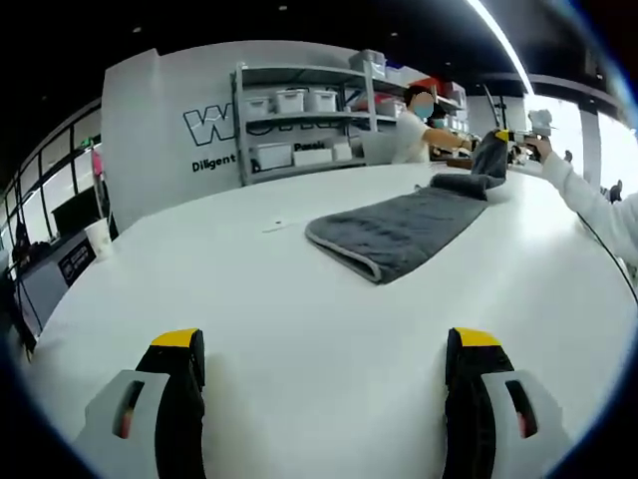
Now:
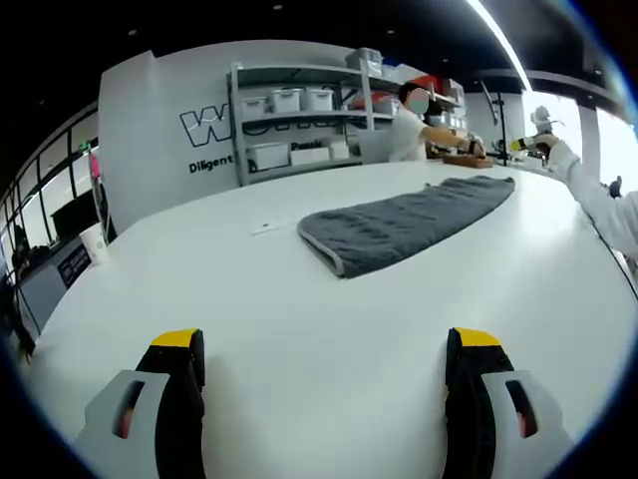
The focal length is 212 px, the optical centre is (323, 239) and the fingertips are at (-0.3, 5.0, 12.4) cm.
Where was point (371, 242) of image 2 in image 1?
[395, 245]
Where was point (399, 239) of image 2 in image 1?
[421, 241]
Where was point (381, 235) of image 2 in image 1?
[401, 236]
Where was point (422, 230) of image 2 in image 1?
[439, 230]
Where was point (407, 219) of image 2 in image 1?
[417, 220]
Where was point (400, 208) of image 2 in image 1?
[405, 209]
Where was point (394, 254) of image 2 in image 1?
[421, 256]
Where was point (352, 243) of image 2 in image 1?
[379, 247]
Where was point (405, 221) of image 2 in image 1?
[416, 222]
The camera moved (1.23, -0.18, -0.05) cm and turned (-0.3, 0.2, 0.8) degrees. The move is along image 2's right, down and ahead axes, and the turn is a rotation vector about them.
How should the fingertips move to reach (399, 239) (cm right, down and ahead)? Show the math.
Match in image 1: (421, 241)
Lens distortion: too large to triangulate
Estimated depth ≈ 22.2 cm
Right of the camera ≈ 8.3 cm
Down from the camera ≈ 0.1 cm
From the fingertips = (right, down, depth) − fingertips = (8.3, 0.1, 22.2) − (-0.3, 5.0, 12.4) = (8.6, -4.9, 9.8) cm
Would closing now pinch that exact spot? no
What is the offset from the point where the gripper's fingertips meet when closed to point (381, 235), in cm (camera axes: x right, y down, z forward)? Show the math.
Match in image 1: (401, 236)
Lens distortion: too large to triangulate
Estimated depth ≈ 23.8 cm
Right of the camera ≈ 6.7 cm
Down from the camera ≈ -0.5 cm
From the fingertips = (right, down, depth) − fingertips = (6.7, -0.5, 23.8) − (-0.3, 5.0, 12.4) = (7.0, -5.5, 11.4) cm
Would closing now pinch that exact spot? no
